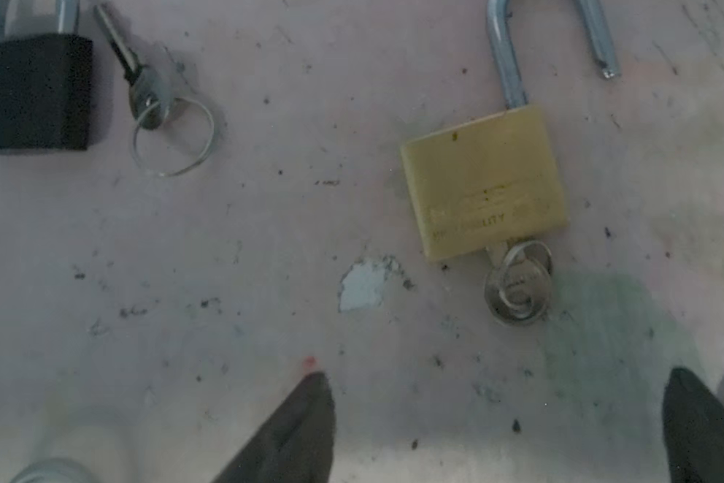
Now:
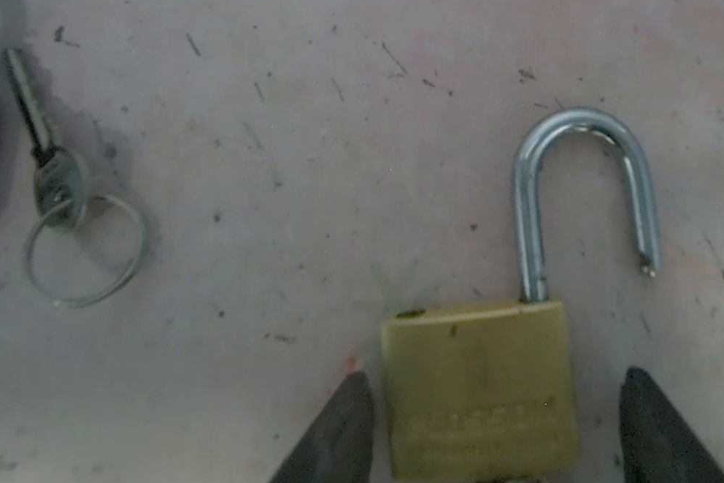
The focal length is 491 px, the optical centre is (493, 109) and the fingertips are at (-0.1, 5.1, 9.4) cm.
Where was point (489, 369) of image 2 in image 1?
[486, 160]
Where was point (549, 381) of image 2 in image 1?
[536, 162]
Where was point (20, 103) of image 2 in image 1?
[110, 42]
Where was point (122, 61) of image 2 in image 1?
out of view
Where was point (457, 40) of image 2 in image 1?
out of view
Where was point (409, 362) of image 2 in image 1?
[424, 166]
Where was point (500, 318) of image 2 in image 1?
[489, 121]
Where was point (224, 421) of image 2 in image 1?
[294, 253]
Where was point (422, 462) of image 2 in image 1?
[445, 241]
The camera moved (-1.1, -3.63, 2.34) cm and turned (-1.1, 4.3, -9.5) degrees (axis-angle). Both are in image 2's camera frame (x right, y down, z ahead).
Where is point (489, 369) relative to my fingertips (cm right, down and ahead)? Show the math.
Same point in image 1: (486, 160)
Lens distortion: small
Corrected for the turn = (486, 160) rotated by (1.1, -4.3, 9.5) degrees = (442, 146)
Parallax in y = 146 − 369 = -223 px
Pixels from centre = 146 − 109 = 37 px
Depth = (focal length × move down − pixels from centre × move ahead) ÷ parallax = (491 × (-3.63) − 37 × 2.34) ÷ (-223) = (-1782.33 − 86.58) ÷ (-223) = -1868.91 ÷ (-223) = 8.4 cm
Right of the camera ≈ -0.1 cm
Down from the camera ≈ 4.1 cm
From the fingertips = (right, down, depth) − fingertips = (-0.1, 4.1, 8.4) − (-0.1, 5.1, 9.4) = (0.0, -1.0, -1.0) cm
If I closed now, would that point be between the fingertips? maybe
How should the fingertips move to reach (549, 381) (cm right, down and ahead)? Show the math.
Same point in image 1: (536, 162)
Lens distortion: small
Corrected for the turn = (536, 162) rotated by (1.1, -4.3, 9.5) degrees = (491, 156)
Parallax in y = 156 − 381 = -225 px
Pixels from centre = 156 − 109 = 47 px
Depth = (focal length × move down − pixels from centre × move ahead) ÷ parallax = (491 × (-3.63) − 47 × 2.34) ÷ (-225) = (-1782.33 − 109.98) ÷ (-225) = -1892.31 ÷ (-225) = 8.4 cm
Right of the camera ≈ 1.0 cm
Down from the camera ≈ 4.3 cm
From the fingertips = (right, down, depth) − fingertips = (1.0, 4.3, 8.4) − (-0.1, 5.1, 9.4) = (1.1, -0.8, -1.0) cm
If I closed now, would that point be between the fingertips? maybe
